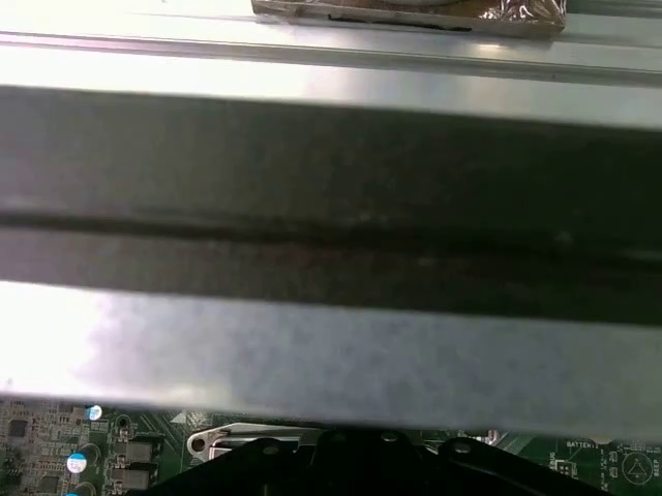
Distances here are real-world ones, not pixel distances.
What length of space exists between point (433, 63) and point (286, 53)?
77 millimetres

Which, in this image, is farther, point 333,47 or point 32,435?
point 333,47

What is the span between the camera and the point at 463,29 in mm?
211

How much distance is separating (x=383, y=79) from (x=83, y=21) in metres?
0.160

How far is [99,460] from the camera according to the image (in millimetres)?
165

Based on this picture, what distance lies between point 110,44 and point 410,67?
0.157 meters

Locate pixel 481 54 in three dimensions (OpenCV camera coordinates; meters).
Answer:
(0.079, -0.103, 0.211)

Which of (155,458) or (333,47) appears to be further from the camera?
(333,47)

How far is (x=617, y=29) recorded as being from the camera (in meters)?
0.214

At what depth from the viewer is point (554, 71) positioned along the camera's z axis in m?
0.211

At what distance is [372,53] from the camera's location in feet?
0.694

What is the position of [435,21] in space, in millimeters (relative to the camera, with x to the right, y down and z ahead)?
(55, -118, 207)

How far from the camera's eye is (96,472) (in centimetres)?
16.4

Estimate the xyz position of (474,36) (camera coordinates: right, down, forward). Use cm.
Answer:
(7.6, -11.3, 21.3)

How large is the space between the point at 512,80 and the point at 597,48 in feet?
0.158

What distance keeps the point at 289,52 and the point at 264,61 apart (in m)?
0.014

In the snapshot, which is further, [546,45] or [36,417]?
[546,45]

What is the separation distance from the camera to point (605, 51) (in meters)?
0.212

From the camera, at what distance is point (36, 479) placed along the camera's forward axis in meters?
0.164

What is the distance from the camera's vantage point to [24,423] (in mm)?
166

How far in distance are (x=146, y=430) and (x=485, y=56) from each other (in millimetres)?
238
